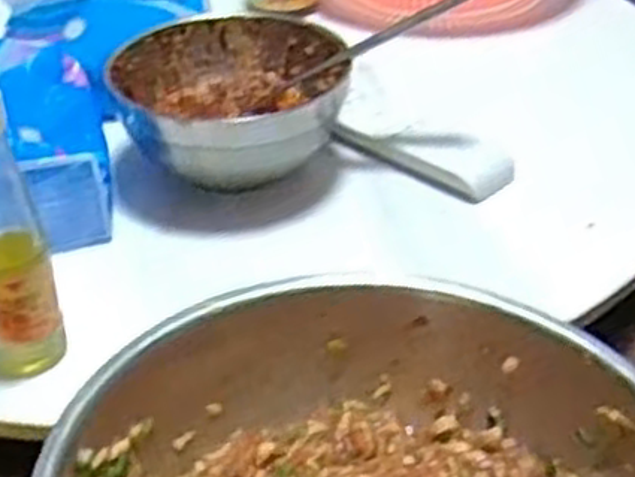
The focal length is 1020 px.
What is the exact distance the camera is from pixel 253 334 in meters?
0.423

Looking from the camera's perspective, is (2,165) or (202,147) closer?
(2,165)

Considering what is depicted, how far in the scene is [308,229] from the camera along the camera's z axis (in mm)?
573

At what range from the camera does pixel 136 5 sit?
642mm

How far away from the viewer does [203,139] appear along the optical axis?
0.546 m

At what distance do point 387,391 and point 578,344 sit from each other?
0.085 meters

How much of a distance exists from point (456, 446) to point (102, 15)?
36.6cm

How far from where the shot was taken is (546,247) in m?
0.545

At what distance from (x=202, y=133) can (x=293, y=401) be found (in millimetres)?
170

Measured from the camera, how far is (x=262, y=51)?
622 millimetres

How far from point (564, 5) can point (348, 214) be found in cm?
30.6

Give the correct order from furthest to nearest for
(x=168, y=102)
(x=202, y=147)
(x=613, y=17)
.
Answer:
(x=613, y=17)
(x=168, y=102)
(x=202, y=147)

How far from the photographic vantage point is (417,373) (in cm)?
44.2

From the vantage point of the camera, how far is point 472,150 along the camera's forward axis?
1.922ft

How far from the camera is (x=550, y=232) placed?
0.556m

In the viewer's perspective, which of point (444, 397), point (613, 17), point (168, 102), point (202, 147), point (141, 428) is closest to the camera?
point (141, 428)

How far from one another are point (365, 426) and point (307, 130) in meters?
0.195

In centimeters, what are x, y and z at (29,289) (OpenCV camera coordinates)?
(-12.6, 2.2, 43.9)

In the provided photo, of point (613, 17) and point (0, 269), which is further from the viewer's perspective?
point (613, 17)

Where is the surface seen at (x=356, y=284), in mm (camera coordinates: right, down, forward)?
(16, 19, 425)

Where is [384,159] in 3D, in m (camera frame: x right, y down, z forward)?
(0.038, -0.046, 0.594)

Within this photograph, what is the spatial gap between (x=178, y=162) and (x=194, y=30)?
4.32 inches
